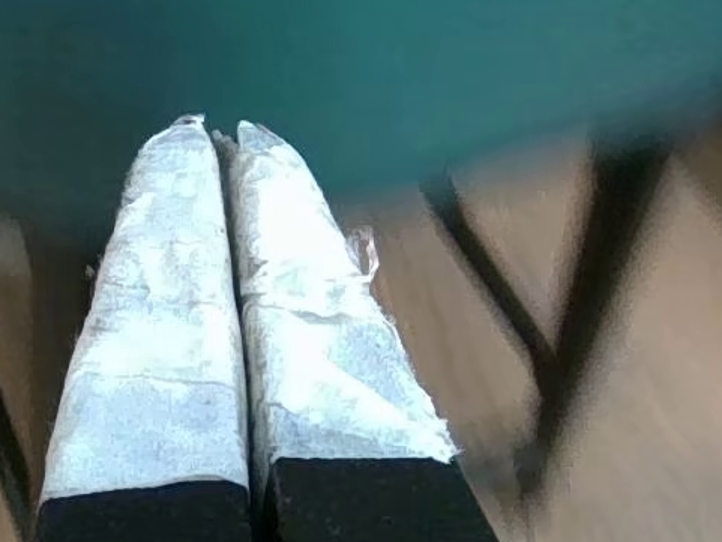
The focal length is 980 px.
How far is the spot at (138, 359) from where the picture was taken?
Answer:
The spot at (138, 359) sits about 9.3 cm away.
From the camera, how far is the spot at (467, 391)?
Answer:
It's about 89.7 cm away.
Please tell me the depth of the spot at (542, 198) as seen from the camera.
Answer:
Maybe 103.7 cm.
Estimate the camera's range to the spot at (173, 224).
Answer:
The spot at (173, 224) sits about 11.3 cm away.
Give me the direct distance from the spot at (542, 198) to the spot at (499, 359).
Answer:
Just about 19.8 cm.
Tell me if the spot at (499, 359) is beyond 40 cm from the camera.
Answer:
yes
